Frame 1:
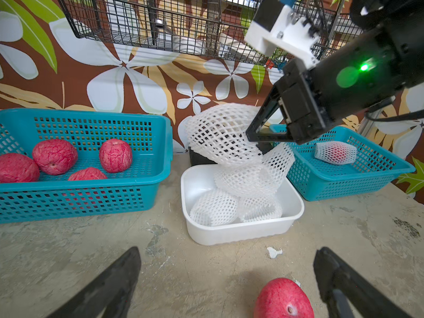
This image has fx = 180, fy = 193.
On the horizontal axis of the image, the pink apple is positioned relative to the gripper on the right.
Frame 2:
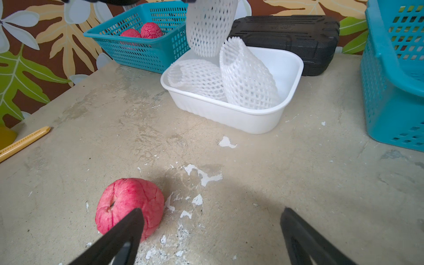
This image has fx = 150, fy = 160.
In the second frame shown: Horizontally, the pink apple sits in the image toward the left.
